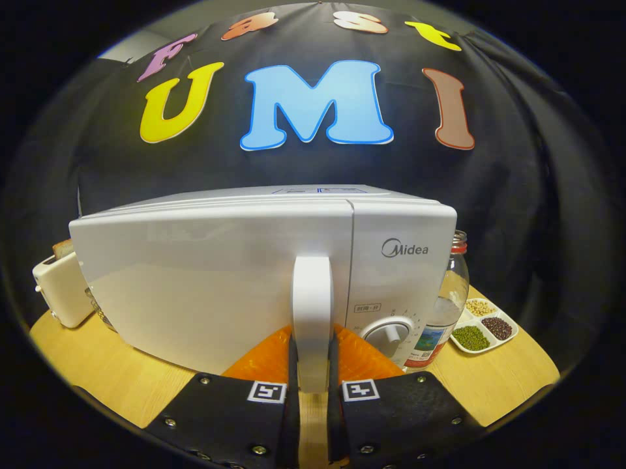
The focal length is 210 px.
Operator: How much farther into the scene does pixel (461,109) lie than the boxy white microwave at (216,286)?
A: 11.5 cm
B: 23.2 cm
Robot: B
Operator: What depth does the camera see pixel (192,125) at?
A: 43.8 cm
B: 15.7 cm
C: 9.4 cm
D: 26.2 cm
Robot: A
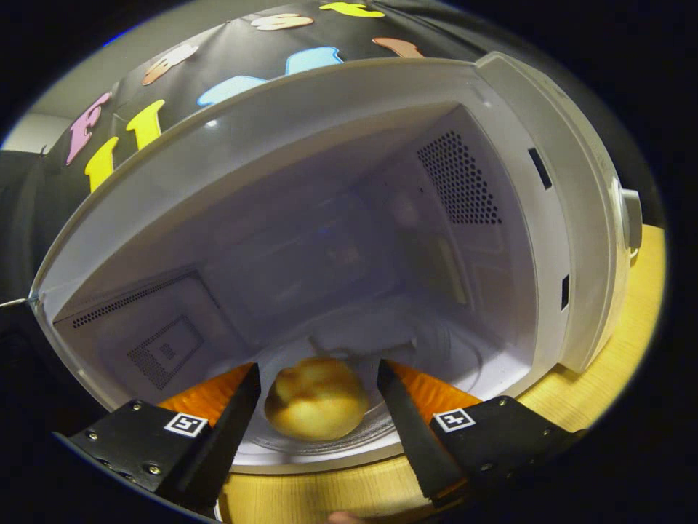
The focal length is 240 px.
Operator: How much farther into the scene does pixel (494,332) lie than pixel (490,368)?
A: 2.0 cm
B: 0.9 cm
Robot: A
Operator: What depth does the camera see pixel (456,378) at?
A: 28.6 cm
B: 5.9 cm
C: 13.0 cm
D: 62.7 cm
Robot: C
